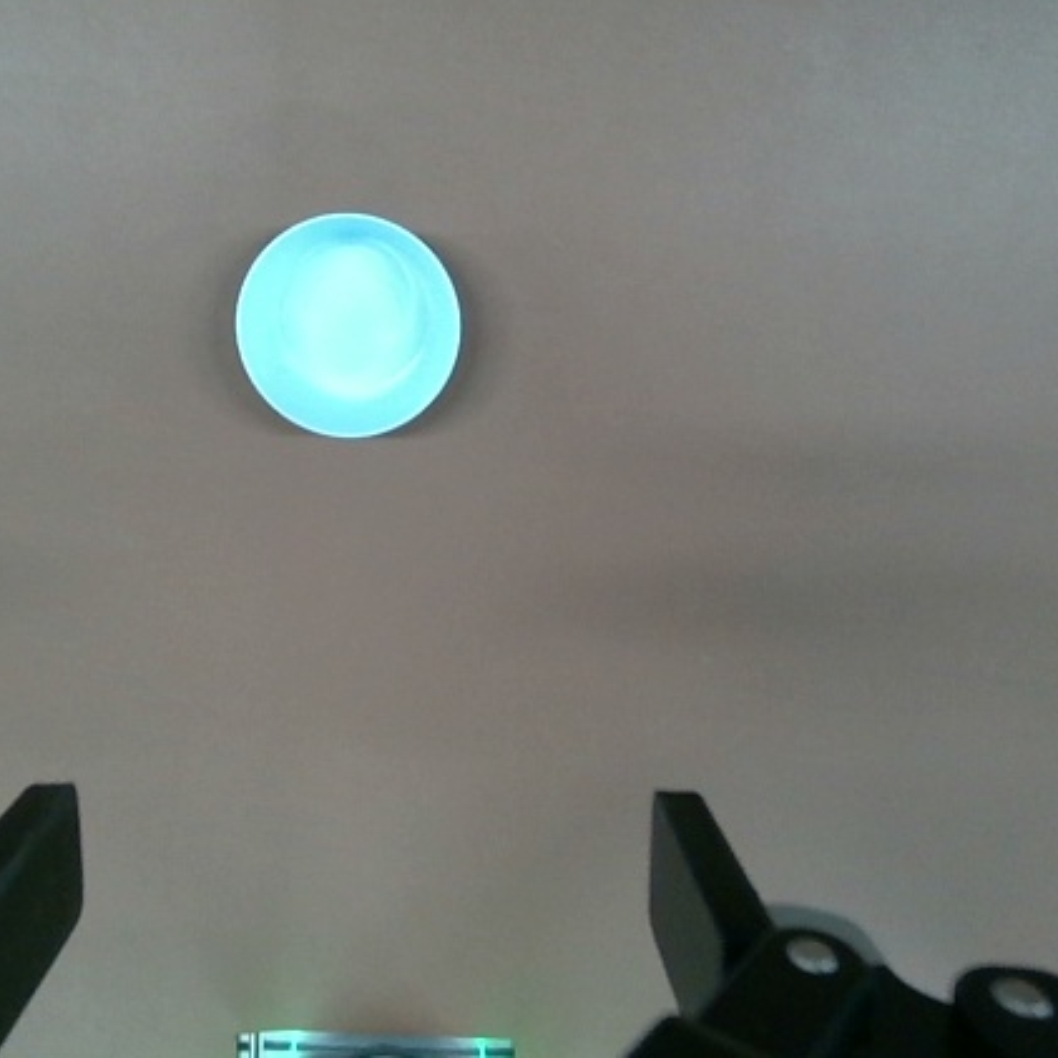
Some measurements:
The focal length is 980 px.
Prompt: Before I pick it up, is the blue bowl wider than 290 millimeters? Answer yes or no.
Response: No.

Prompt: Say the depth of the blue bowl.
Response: About 561 millimeters.

